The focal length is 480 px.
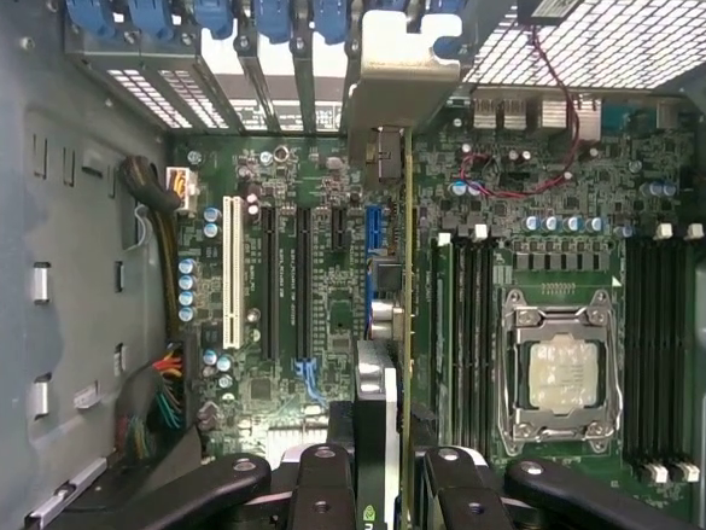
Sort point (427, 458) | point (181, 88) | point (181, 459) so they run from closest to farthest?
point (427, 458) < point (181, 88) < point (181, 459)

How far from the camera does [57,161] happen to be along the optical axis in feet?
0.554

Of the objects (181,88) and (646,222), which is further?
(646,222)

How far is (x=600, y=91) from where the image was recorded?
25.8 centimetres

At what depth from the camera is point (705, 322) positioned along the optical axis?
0.295 metres

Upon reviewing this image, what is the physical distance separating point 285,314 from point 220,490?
0.195 meters

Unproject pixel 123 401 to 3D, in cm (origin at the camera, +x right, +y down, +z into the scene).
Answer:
(-10.4, 6.2, 21.4)

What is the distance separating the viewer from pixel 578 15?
0.180 meters

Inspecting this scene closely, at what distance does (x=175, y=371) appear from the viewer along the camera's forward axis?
0.250 metres

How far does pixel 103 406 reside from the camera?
203mm

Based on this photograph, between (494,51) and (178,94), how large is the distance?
0.144 meters

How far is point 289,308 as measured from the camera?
0.928ft

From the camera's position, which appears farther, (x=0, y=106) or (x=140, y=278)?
(x=140, y=278)

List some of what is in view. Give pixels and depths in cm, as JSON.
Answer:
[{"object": "graphics card", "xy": [378, 384], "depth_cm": 12.7}, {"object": "silver processor socket", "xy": [562, 378], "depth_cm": 28.6}, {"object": "main board", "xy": [321, 168], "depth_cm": 28.5}]

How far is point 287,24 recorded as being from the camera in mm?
166

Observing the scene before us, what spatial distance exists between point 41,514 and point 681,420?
0.341m

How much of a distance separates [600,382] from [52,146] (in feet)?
1.018

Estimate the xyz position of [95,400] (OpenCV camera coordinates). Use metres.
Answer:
(-0.107, 0.056, 0.196)
